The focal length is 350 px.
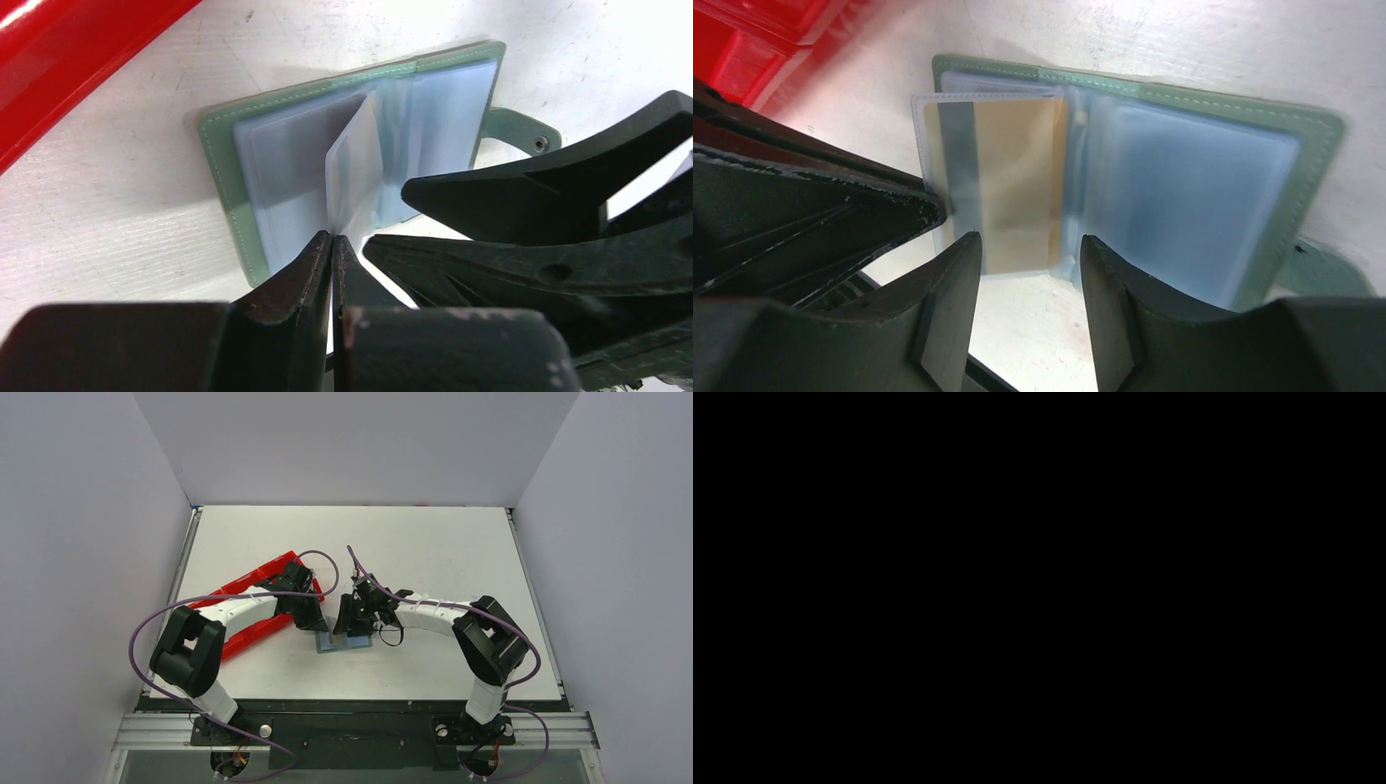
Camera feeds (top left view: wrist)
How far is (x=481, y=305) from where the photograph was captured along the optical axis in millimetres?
139

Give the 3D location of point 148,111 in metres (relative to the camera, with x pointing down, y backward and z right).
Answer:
(-0.031, -0.123, -0.069)

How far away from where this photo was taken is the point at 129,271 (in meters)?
0.156

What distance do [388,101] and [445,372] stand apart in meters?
0.159

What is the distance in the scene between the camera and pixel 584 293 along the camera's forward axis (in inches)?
3.96

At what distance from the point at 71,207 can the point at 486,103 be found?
210 millimetres

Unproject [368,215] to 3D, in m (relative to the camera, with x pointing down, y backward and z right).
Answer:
(0.008, -0.194, 0.013)

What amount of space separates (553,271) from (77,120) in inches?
6.32

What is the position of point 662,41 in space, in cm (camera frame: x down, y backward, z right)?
(-12.7, -28.0, 25.4)

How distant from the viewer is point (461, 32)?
173mm

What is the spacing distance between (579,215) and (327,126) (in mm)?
123

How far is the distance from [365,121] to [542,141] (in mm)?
110

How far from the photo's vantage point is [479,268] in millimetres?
126

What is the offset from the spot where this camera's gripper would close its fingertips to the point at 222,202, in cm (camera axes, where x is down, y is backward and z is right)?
(-1.6, -1.1, -5.0)

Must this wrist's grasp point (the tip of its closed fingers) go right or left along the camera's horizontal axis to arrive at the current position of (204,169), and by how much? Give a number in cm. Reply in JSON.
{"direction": "left", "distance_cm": 5.3}

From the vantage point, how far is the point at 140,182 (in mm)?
136

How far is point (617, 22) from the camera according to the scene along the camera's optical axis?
23.5cm

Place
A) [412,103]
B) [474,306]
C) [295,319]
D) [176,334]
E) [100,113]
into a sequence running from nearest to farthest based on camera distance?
[176,334] < [295,319] < [100,113] < [474,306] < [412,103]

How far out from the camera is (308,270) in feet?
0.328

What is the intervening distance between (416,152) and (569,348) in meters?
0.121

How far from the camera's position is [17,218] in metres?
0.122

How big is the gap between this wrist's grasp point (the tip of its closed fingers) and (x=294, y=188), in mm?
40

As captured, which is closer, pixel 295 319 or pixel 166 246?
pixel 295 319

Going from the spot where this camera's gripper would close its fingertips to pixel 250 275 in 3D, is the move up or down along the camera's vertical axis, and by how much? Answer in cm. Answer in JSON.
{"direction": "down", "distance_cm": 2.5}

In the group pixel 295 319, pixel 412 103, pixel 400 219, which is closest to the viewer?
pixel 295 319

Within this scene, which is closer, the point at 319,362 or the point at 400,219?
the point at 319,362

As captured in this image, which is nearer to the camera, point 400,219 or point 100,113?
point 100,113
